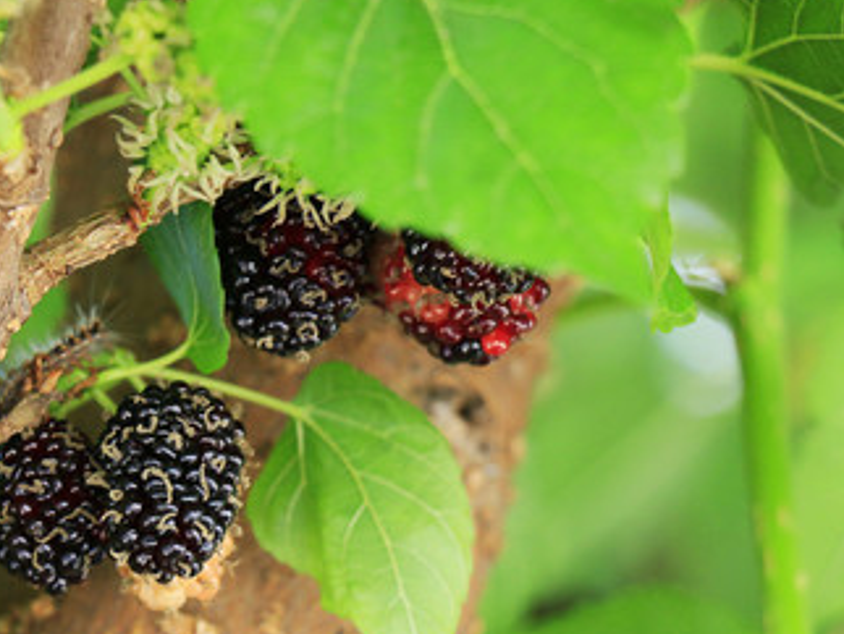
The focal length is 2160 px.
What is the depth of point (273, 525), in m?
0.27
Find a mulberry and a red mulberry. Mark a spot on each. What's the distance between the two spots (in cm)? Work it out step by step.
Mulberry: pixel (171, 478), depth: about 24.7 cm
Red mulberry: pixel (287, 271), depth: about 25.2 cm
Gap in the image plane: about 2.7 cm
Depth gap = 25.2 - 24.7 = 0.5 cm
Distance = sqrt(gap in the image plane^2 + depth gap^2) = sqrt(2.7^2 + 0.5^2) = 2.7 cm
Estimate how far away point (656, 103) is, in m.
0.20
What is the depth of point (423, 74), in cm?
20.1
